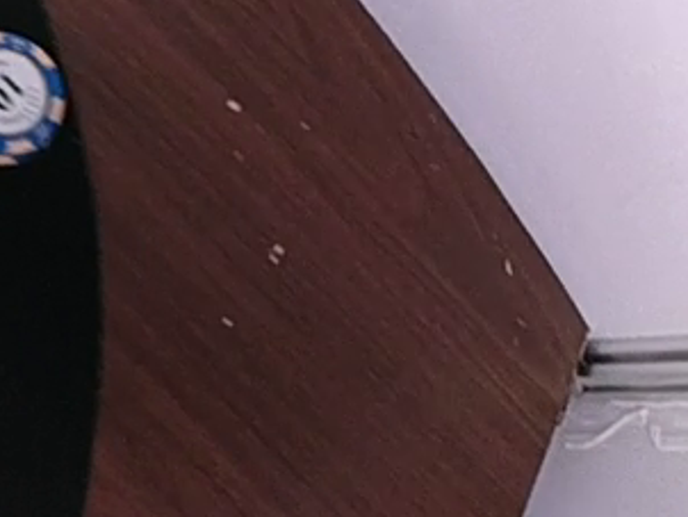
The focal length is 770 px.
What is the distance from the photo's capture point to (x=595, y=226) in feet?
1.370

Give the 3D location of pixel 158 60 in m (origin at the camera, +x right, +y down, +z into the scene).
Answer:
(-0.066, -0.072, 0.269)

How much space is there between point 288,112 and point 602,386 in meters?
0.302

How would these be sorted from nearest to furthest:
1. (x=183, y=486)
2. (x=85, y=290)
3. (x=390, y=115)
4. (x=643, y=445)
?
(x=85, y=290), (x=183, y=486), (x=390, y=115), (x=643, y=445)

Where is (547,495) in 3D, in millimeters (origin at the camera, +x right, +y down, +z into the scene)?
(136, 152, 480)

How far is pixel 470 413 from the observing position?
0.377 meters

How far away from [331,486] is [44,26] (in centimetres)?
20.8

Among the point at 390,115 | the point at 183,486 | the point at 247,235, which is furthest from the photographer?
the point at 390,115

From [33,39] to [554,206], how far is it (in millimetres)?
290

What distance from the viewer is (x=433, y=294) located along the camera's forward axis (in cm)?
36.4

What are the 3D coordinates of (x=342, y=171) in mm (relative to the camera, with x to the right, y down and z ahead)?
(0, -37, 329)

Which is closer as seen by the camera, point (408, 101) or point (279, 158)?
point (279, 158)

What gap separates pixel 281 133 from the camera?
1.006 ft

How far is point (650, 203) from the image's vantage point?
1.283 feet

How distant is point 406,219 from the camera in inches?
14.02

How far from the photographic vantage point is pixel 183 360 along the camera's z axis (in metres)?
0.263

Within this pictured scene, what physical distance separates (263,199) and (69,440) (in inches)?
4.69

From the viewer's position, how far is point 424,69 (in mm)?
379

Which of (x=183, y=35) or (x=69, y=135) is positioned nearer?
(x=69, y=135)

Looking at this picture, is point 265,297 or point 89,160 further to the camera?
point 265,297

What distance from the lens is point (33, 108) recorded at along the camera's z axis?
222 mm

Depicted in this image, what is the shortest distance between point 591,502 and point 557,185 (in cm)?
20.1

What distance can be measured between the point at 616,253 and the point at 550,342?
6.3cm
